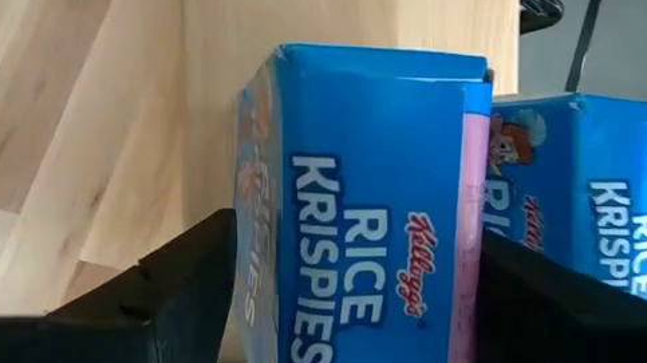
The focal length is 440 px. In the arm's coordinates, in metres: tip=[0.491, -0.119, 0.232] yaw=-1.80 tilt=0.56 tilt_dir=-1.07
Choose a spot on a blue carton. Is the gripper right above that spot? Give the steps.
Blue carton: at (367, 217)
Spot straight below the gripper: (234, 195)
Offset right in the picture ~ -0.015 m, ignoring height (the point only appears right of the landing spot because of the viewpoint)
Offset up in the picture ~ 0.008 m, ignoring height (the point only appears below the landing spot because of the viewpoint)
Picture right, in the arm's axes = (cos(yaw), sin(yaw)) = (cos(-1.80), sin(-1.80)) = (-0.227, -0.974)
Picture up, in the arm's axes = (-sin(yaw), cos(yaw)) = (0.974, -0.227)
Move = offset right * picture right + offset up * picture up = -0.015 * (-0.227, -0.974) + 0.008 * (0.974, -0.227) = (0.011, 0.013) m
Goal = tip + move = (0.491, -0.119) + (0.011, 0.013) = (0.502, -0.106) m
Length of the move = sqrt(0.011**2 + 0.013**2) = 0.017 m
Lined up (within 0.02 m)? 0.017 < 0.02, so yes
